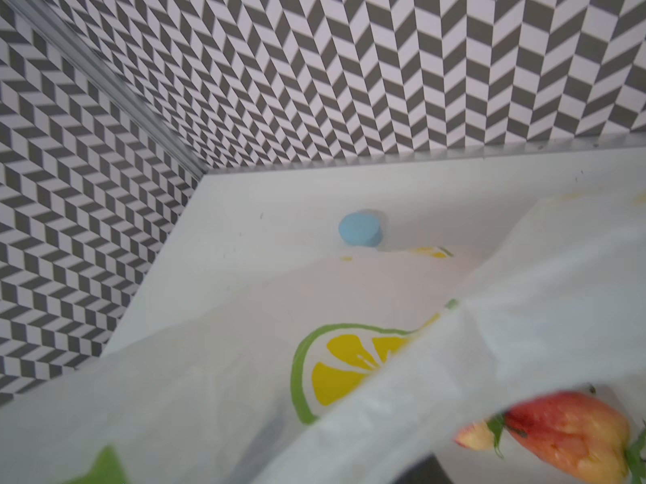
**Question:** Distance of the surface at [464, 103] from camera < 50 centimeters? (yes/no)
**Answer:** Yes

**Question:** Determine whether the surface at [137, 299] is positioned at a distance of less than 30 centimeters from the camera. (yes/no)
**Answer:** No

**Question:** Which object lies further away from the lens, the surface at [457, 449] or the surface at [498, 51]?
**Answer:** The surface at [498, 51]

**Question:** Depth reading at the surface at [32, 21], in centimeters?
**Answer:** Approx. 42.5 centimeters

